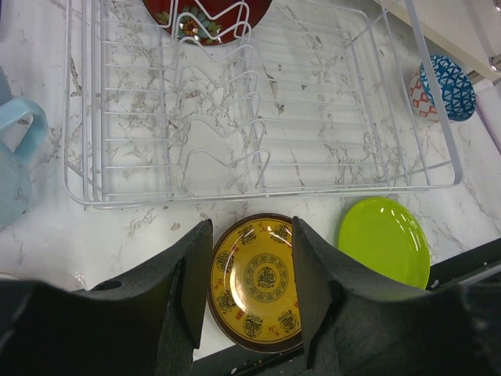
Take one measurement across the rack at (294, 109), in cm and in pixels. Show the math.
Real size ≈ 44.0 cm
Edge pixels: (66, 104), (442, 104)
Size in the image = 442 − 66 = 376 px
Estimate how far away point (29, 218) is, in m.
0.295
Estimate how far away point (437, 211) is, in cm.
48.0
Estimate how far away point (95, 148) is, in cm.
33.2
